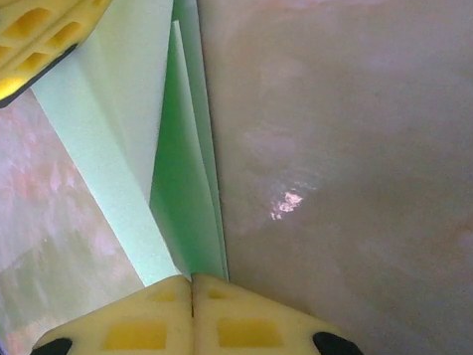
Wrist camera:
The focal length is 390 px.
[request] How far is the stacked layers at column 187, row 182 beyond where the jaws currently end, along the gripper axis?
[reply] 0.5 inches.
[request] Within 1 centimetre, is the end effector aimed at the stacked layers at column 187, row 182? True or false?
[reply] False.
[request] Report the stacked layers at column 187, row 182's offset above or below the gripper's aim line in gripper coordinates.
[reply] 1.0 inches up.
